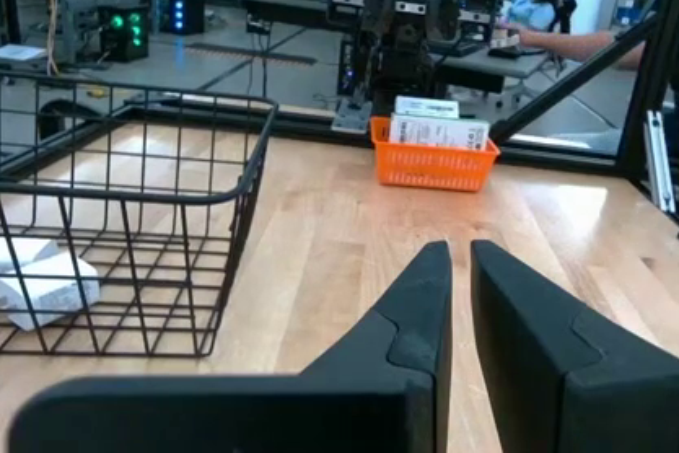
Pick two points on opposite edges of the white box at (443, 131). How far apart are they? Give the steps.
True size ≈ 11.3 cm
Edge pixels: (392, 127), (486, 136)
Size in pixels = sqrt((486 - 392)^2 + (136 - 127)^2) = 94 px
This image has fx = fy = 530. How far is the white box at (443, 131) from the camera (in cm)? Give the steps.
Depth = focal length * true size / size in pixels = 530 * 11.3 / 94 = 63.7 cm
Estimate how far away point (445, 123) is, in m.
0.623
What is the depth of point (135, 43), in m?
4.028
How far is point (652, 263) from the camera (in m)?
0.530
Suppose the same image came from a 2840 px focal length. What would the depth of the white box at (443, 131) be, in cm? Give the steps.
Depth = focal length * true size / size in pixels = 2840 * 11.3 / 94 = 341.4 cm
